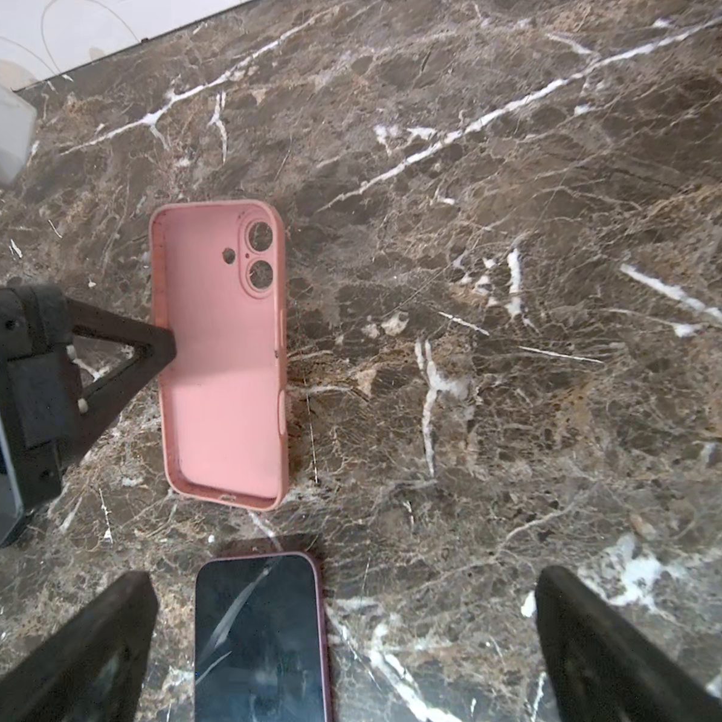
Depth reading at the pink case at (222,383)? Measure in centimeters. Answer in a sentence. The photo places the pink case at (222,383) at a depth of 21.9 centimeters.
Let me know the depth of the black phone. Measure in centimeters. Answer in a sentence. The z-distance from the camera to the black phone is 20.2 centimeters.
length the pink case at (222,383) please
Measure in centimeters. Answer in a sentence. The length of the pink case at (222,383) is about 15.2 centimeters.
